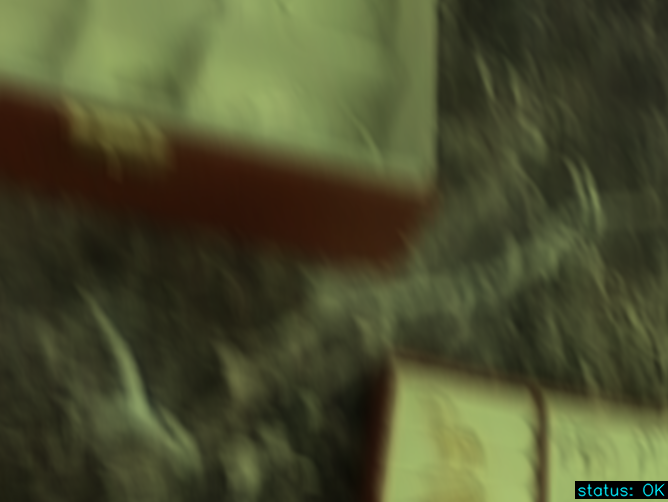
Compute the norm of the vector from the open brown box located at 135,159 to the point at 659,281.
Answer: roughly 24.8 cm
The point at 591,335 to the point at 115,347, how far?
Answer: My estimate is 19.9 cm.
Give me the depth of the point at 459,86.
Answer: Roughly 41.7 cm.
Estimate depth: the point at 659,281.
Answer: Maybe 38.1 cm.
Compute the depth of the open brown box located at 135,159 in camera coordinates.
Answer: Depth: 28.7 cm.
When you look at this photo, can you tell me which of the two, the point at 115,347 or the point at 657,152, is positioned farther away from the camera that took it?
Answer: The point at 657,152 lies farther out.
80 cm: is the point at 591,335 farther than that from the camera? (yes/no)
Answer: no
